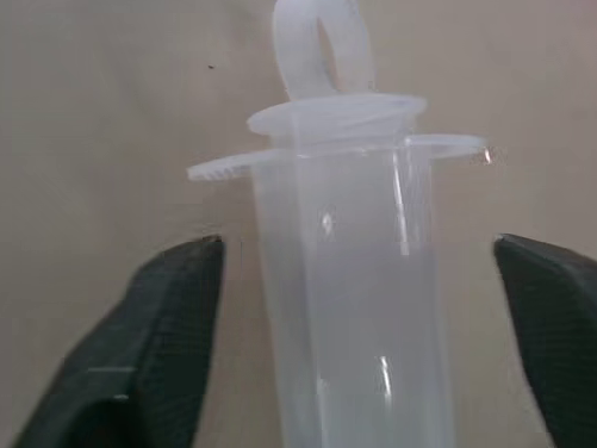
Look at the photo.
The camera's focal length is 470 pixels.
I need to know if pixel (472, 76) is closer than 0.2 m to the camera. (yes/no) Answer: yes
What is the depth value of pixel (109, 147)? Answer: 0.100 m
Taking 0.04 m as the threshold, is pixel (132, 333) beyond it from the camera? (yes/no) Answer: yes
What depth would a depth sensor at the camera report for pixel (144, 272)? Answer: 0.087 m
I need to know: is pixel (140, 142) over 0.06 m from the camera? (yes/no) Answer: yes
